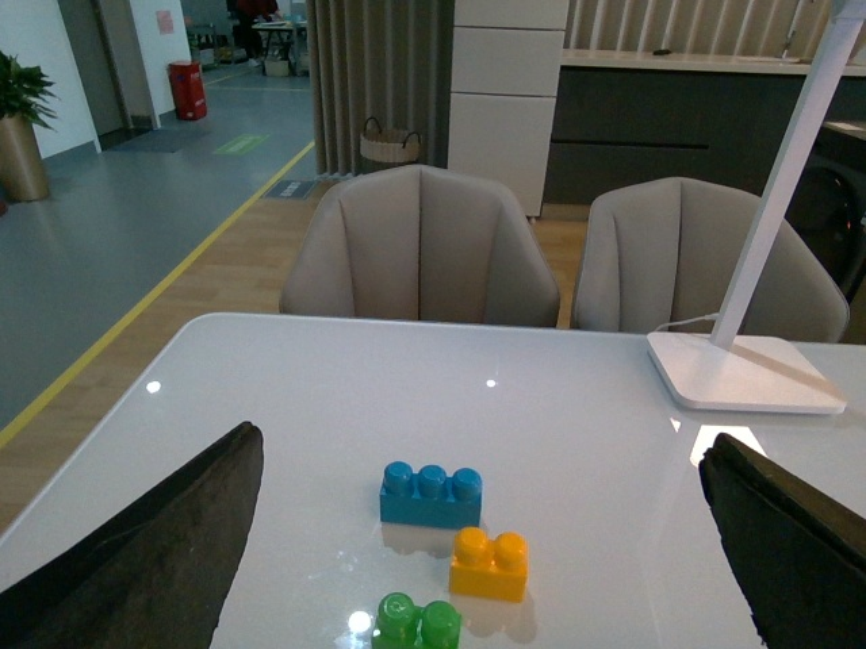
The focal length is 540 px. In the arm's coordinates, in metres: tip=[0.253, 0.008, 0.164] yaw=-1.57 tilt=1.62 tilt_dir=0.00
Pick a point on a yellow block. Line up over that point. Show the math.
Yellow block: pixel (490, 564)
Going straight down, the gripper lands: below the picture
Error right in the picture ≈ 0.049 m
Error up in the picture ≈ 0.220 m
Picture right, in the arm's axes = (cos(yaw), sin(yaw)) = (cos(-1.57), sin(-1.57)) = (0.001, -1.000)
Picture up, in the arm's axes = (-sin(yaw), cos(yaw)) = (1.000, 0.001)
Move = error right × picture right + error up × picture up = 0.049 × (0.001, -1.000) + 0.220 × (1.000, 0.001) = (0.220, -0.049) m
New position = tip + move = (0.253, 0.008) + (0.220, -0.049) = (0.473, -0.041) m
Distance to move = √(0.220² + (-0.049)²) = 0.225 m
Lined up to begin with (within 0.02 m)? 0.225 ≥ 0.02, so no
